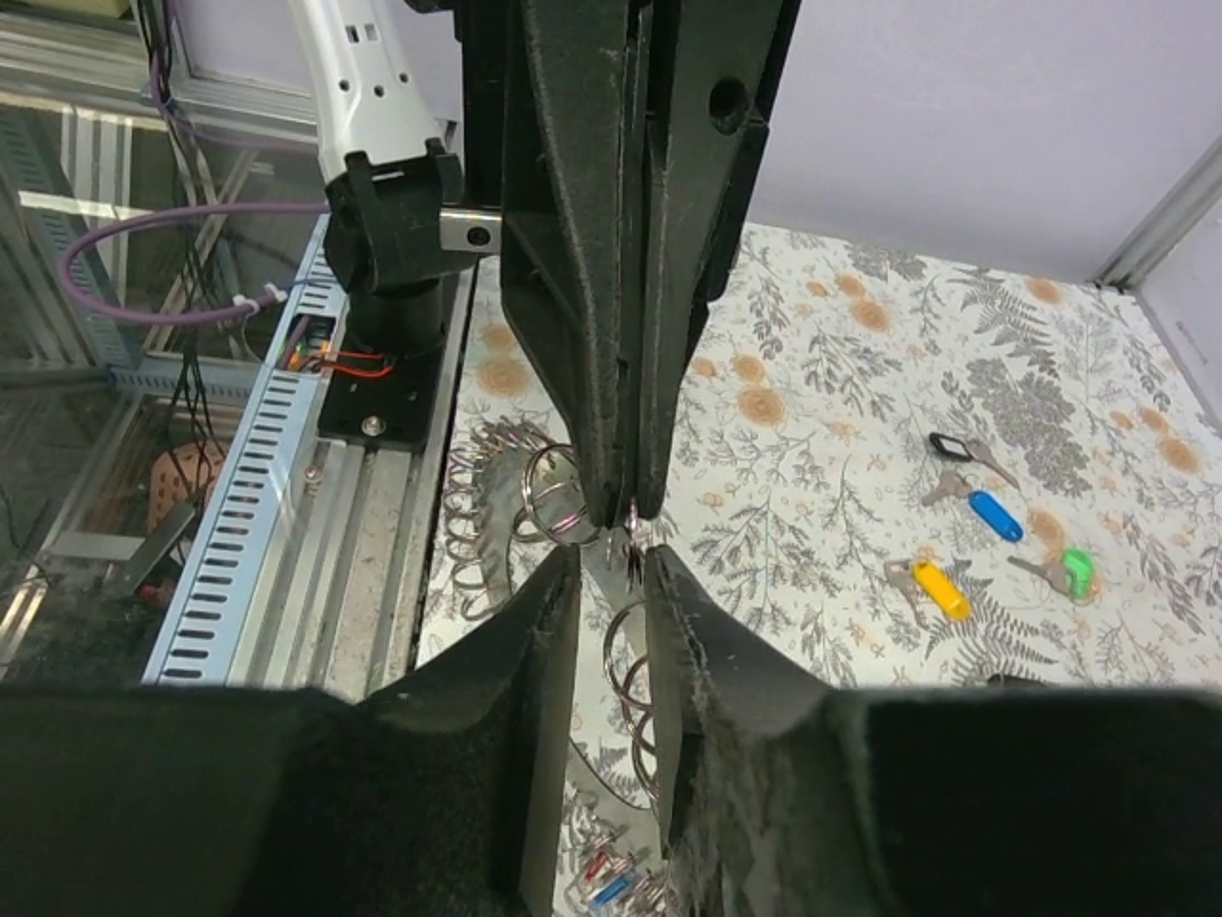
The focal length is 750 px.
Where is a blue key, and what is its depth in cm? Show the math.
Position in the image: (982, 501)
Opposite edges: (972, 492), (1019, 539)
Span in the image = √((1019 − 972)² + (539 − 492)²) = 66 px
Real span ≈ 4.8 cm
Distance from the camera = focal length × real span ÷ span in the image = 750 × 4.8 ÷ 66 = 54.5 cm
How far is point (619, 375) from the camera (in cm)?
14.5
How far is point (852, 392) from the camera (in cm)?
62.3
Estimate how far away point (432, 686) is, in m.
0.079
